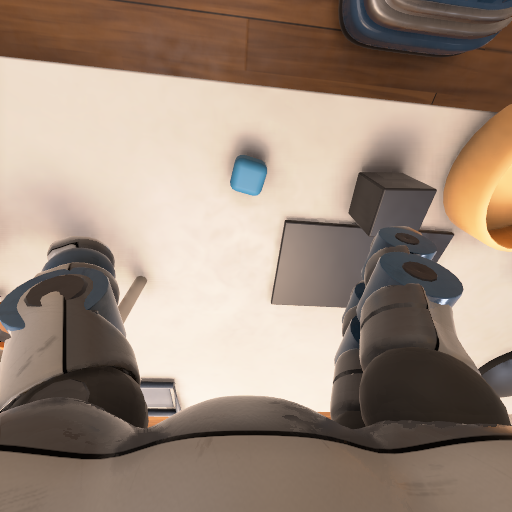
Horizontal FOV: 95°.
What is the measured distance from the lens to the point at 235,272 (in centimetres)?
33.2

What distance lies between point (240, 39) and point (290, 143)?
0.779m

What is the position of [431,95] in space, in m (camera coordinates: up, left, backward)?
(0.584, -0.638, -0.851)

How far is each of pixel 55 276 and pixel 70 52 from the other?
109.7 cm

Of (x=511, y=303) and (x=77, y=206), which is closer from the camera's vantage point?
(x=77, y=206)

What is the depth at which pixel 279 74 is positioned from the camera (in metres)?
0.805

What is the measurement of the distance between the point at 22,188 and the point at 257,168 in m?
0.263

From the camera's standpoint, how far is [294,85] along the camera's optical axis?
824 millimetres

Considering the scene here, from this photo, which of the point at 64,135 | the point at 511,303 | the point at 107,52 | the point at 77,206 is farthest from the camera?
the point at 107,52

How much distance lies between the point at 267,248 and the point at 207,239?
7.9 centimetres

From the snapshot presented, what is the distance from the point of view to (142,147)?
0.787 ft

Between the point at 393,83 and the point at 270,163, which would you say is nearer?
the point at 270,163

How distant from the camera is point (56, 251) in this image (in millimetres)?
93

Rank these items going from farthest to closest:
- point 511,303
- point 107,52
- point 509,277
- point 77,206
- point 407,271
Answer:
point 107,52 > point 511,303 > point 509,277 > point 77,206 > point 407,271

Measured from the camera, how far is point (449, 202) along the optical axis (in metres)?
0.267

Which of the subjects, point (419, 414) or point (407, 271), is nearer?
point (419, 414)

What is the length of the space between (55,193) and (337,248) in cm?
34.0

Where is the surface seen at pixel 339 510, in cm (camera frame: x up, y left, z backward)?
(-2.7, -0.9, -2.5)

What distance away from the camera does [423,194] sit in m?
0.213

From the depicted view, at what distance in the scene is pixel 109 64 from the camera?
0.779 m

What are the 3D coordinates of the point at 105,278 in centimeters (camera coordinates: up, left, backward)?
(-0.7, 5.0, -7.7)

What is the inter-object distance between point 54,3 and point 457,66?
1.304 meters

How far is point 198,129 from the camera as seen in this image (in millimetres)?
232
